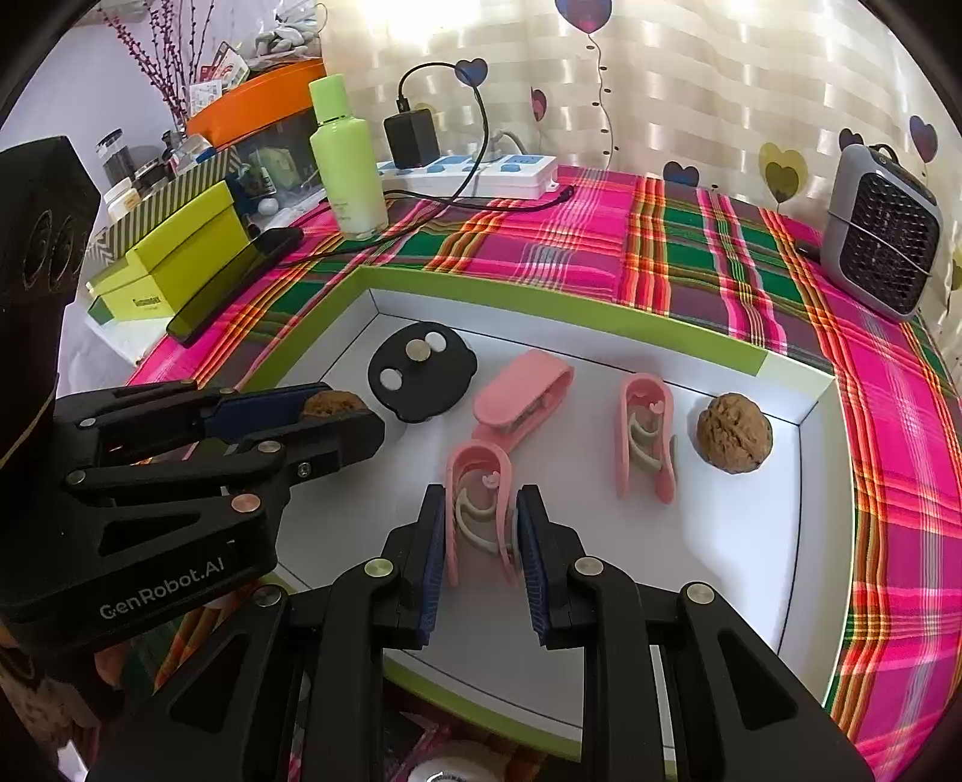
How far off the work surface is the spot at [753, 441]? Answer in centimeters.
2.4

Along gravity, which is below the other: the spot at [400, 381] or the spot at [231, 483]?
spot at [400, 381]

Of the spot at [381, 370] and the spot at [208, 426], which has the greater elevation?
spot at [208, 426]

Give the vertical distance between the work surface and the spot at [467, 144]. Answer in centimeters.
1.5

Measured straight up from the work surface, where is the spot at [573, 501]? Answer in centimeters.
0.0

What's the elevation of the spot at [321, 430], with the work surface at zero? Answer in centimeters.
4.0

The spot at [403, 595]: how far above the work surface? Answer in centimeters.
4.6

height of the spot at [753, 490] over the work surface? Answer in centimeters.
0.0

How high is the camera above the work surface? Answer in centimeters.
12.6

